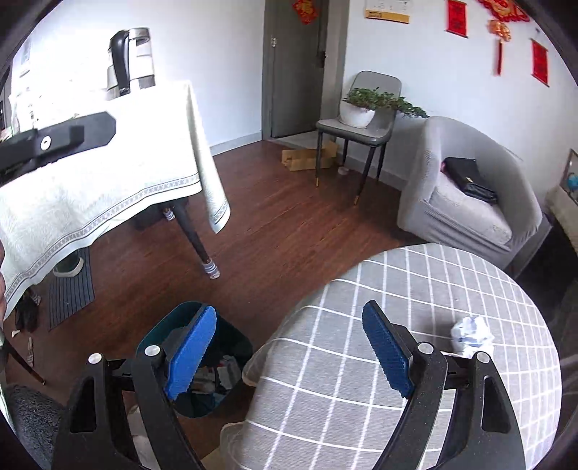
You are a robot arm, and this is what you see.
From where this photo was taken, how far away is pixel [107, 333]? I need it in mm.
approx. 617 mm
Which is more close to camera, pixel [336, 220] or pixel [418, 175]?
pixel [418, 175]
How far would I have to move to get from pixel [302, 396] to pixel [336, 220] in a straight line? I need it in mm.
approx. 1088 mm
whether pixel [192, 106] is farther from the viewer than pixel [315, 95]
no
